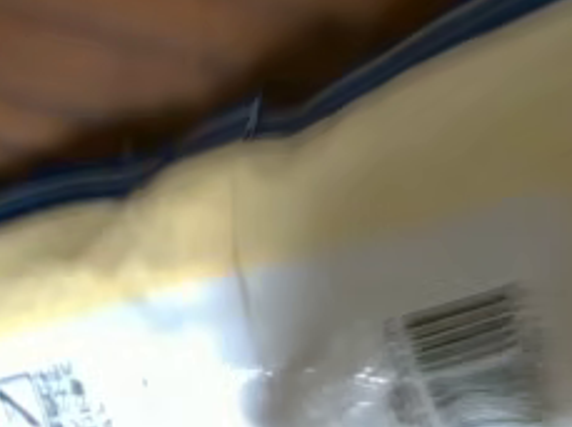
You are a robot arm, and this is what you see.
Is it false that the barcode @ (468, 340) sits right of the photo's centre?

no

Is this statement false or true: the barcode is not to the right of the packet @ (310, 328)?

false

